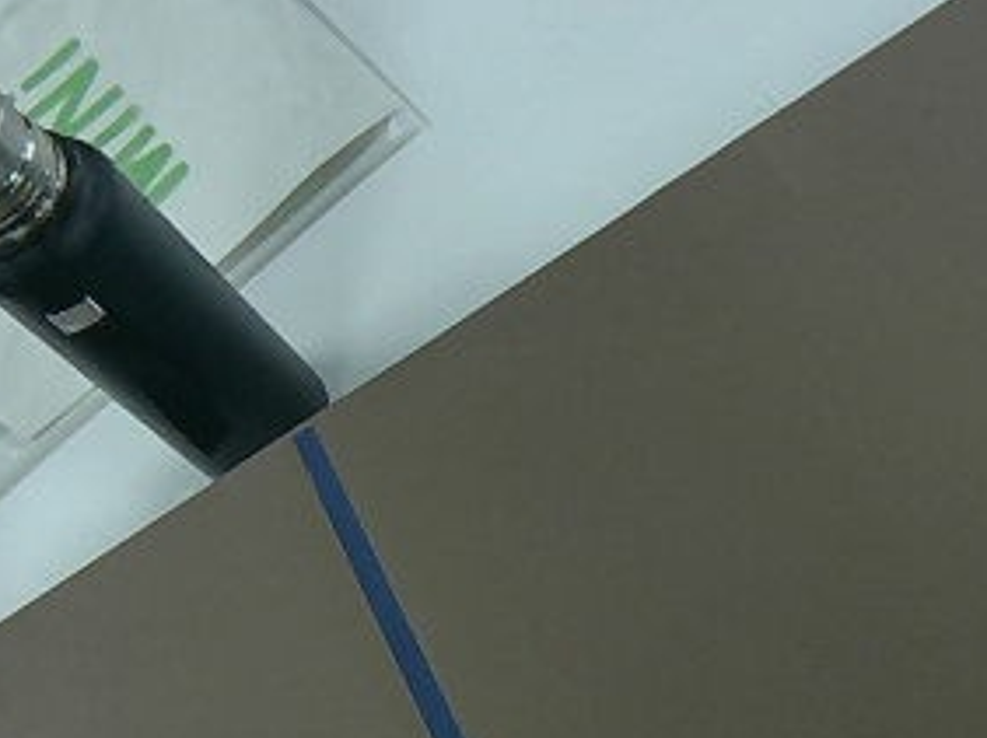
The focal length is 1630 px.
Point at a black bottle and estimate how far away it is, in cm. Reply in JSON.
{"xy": [54, 232], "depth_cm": 60.0}
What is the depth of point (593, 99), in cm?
79.8
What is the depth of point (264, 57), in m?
0.875
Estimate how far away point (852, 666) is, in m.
0.528
